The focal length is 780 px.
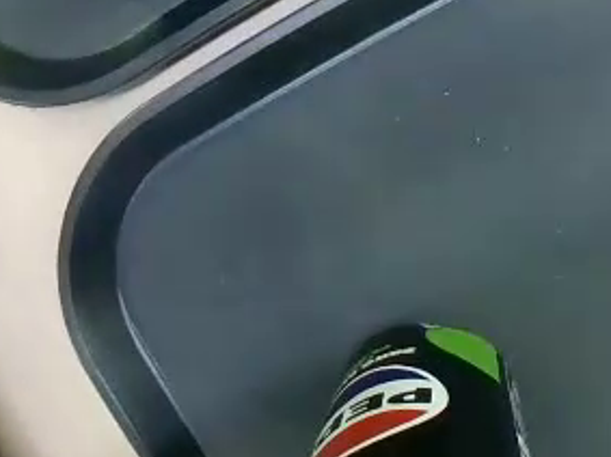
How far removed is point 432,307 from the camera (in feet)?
0.721

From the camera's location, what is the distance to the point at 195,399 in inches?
9.33

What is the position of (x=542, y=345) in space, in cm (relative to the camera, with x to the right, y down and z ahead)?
(6.8, 3.4, 21.6)

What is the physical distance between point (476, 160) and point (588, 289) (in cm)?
4.9

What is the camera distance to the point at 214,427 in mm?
237

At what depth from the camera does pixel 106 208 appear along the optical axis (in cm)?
22.9

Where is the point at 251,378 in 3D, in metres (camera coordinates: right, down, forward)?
(-0.017, 0.045, 0.233)

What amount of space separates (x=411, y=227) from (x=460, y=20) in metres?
0.059

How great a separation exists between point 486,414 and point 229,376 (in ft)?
0.337

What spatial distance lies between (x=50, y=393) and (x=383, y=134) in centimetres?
13.7

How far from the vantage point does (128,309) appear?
236mm

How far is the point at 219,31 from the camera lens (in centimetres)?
21.8

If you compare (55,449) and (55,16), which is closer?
(55,16)

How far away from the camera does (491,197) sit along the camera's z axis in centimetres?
21.3

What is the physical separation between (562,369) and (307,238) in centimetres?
8.3

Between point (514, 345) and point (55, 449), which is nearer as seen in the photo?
point (514, 345)

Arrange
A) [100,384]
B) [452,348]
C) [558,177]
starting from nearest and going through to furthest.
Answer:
[452,348]
[558,177]
[100,384]

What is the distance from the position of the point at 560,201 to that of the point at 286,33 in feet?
0.292

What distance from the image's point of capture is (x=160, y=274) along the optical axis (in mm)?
232

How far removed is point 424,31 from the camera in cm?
20.9

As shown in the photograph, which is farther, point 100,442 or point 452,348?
point 100,442

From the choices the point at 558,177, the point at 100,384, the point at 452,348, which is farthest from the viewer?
the point at 100,384

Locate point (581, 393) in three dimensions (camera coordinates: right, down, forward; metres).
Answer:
(0.081, 0.048, 0.216)
